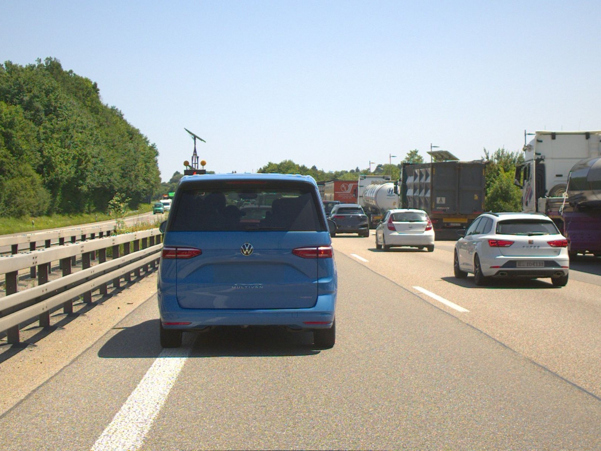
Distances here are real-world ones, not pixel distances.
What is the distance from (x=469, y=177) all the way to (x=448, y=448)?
51861mm

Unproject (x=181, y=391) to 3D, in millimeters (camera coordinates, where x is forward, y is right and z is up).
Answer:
(10646, -980, -1362)

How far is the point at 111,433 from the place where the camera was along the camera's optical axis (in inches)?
339

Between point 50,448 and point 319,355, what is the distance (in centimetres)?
540

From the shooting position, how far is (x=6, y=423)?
9.09 metres

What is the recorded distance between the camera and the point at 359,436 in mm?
8613

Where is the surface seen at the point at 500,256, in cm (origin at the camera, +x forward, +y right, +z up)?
(2416, 374, -57)

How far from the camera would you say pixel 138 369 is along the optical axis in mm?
12024

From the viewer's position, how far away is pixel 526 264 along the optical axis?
2387cm

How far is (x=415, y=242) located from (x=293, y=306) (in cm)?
3119

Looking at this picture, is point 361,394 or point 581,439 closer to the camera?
point 581,439

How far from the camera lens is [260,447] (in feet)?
26.6

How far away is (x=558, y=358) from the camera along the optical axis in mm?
13086

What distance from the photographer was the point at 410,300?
20786mm

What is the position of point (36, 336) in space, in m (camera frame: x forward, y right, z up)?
(15.19, -3.12, -1.30)

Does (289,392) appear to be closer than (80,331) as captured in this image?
Yes

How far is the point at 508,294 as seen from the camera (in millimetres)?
22461

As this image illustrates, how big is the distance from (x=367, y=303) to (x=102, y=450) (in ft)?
40.7

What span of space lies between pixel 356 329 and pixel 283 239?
3.46 meters

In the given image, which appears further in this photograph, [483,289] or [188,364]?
[483,289]

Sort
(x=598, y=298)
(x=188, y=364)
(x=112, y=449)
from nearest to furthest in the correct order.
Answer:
(x=112, y=449), (x=188, y=364), (x=598, y=298)

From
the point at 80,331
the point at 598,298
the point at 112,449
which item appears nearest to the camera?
the point at 112,449

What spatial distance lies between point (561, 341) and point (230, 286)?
166 inches
